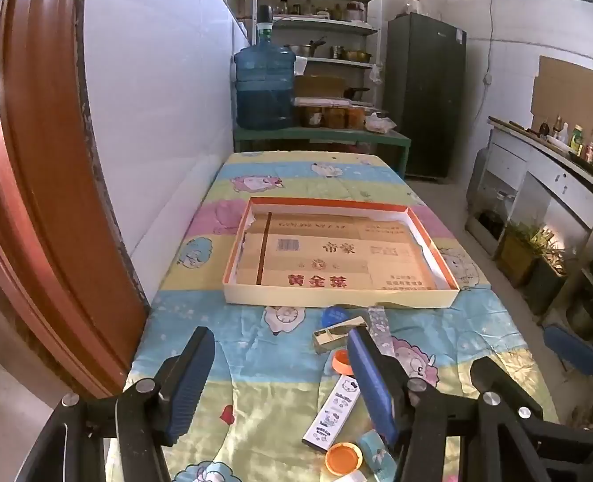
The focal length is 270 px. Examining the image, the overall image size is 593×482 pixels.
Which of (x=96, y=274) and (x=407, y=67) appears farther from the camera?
(x=407, y=67)

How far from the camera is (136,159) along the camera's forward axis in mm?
271

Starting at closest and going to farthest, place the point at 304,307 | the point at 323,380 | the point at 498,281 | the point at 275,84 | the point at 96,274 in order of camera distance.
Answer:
the point at 96,274, the point at 323,380, the point at 304,307, the point at 275,84, the point at 498,281

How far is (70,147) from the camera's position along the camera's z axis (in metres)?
0.15

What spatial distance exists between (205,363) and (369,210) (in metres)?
0.45

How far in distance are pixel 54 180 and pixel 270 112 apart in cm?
108.7

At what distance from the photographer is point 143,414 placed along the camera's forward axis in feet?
0.18

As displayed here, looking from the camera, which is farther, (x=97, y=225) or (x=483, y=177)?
(x=483, y=177)

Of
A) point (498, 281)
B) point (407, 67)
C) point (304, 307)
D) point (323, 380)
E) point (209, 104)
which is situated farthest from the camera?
point (407, 67)

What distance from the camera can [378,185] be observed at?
2.141 ft

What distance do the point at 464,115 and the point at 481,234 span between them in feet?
4.19

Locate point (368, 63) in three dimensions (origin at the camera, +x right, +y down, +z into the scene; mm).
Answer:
(601, -1458, 1824)

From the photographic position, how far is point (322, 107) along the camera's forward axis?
113.5cm

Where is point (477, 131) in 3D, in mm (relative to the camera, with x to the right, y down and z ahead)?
(1568, -973, 1828)

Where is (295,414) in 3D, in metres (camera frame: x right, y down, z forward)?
(0.001, 0.155, 0.209)

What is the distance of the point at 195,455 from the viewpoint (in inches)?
6.49

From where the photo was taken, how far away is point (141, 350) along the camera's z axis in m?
0.25

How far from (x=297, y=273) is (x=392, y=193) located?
37.5 centimetres

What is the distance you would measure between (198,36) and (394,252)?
605 millimetres

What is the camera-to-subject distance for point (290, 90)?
3.538 feet

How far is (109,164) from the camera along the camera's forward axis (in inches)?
8.39

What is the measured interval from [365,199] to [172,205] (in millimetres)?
393

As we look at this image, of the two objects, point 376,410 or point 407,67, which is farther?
point 407,67
